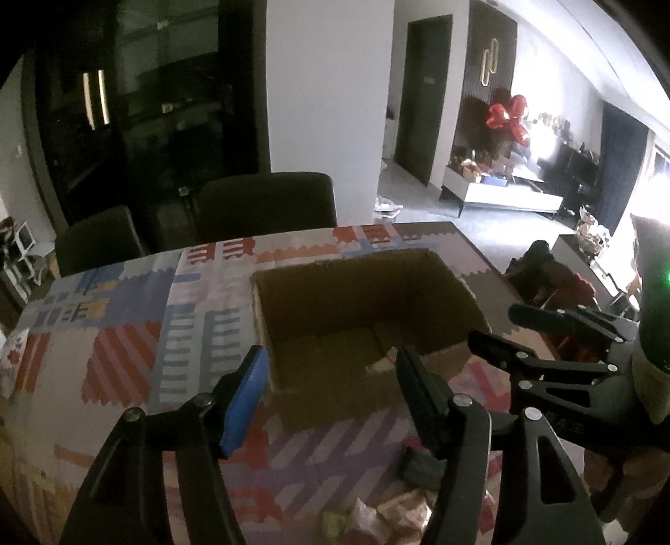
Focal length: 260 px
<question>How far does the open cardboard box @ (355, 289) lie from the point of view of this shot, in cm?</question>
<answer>Approximately 33.6 cm</answer>
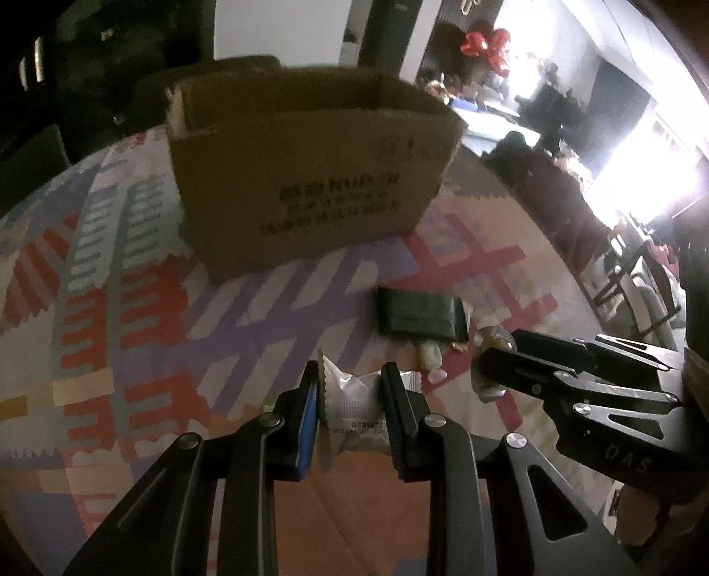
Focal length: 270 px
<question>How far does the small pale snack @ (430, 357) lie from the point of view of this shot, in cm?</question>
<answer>Approximately 22.1 cm</answer>
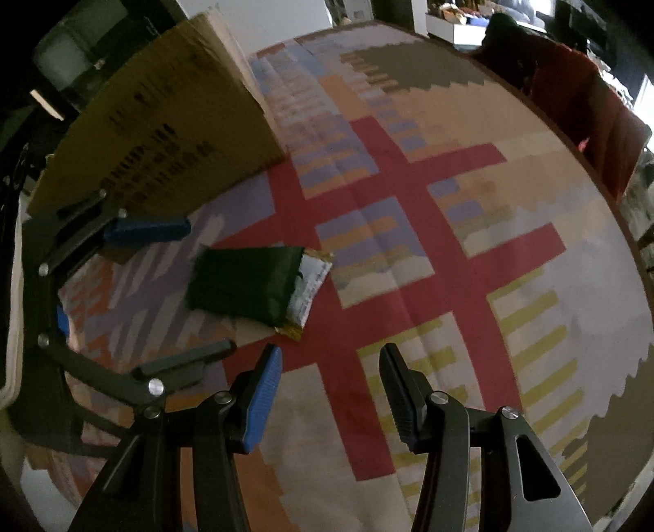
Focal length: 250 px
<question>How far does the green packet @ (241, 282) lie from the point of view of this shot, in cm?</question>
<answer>Approximately 15.6 cm</answer>
